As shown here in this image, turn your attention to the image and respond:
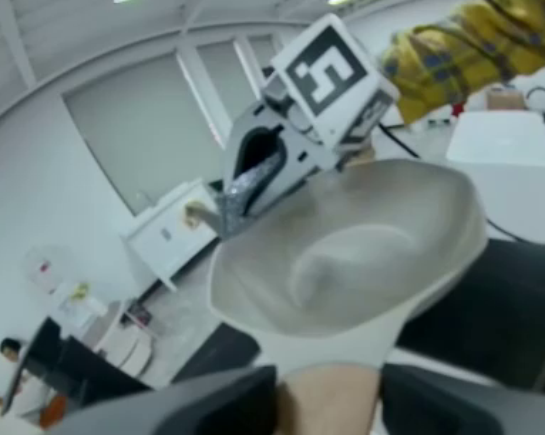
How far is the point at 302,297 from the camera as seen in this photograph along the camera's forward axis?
0.829 feet

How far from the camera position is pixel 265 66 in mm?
3440

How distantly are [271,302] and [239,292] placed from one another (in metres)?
0.039

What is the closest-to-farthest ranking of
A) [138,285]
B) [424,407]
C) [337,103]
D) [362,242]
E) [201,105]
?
[424,407] < [337,103] < [362,242] < [138,285] < [201,105]

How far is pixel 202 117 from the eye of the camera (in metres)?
3.027

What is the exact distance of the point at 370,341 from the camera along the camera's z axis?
0.286ft

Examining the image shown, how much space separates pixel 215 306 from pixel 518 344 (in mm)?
285

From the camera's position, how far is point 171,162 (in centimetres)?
279.0

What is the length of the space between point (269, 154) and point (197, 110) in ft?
10.654

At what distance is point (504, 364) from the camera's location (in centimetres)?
8.4

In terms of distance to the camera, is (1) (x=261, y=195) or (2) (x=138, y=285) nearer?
(1) (x=261, y=195)

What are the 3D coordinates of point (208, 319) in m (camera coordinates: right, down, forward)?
(-0.528, 0.766, 1.569)

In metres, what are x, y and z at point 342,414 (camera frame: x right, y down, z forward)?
(0.025, 0.081, 0.062)

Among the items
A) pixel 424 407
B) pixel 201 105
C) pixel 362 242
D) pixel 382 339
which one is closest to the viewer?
pixel 424 407

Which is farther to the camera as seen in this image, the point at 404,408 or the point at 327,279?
the point at 327,279

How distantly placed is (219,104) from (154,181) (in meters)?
1.374

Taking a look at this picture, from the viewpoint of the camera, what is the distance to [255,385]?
0.064m

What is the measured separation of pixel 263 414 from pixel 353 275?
0.701 feet

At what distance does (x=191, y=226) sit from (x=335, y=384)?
3.967 ft

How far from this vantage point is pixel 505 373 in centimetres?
7.8

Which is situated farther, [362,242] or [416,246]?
[362,242]

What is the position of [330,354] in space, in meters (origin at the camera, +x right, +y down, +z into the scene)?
(0.027, 0.070, 0.092)

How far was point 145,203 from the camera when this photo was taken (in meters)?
2.584
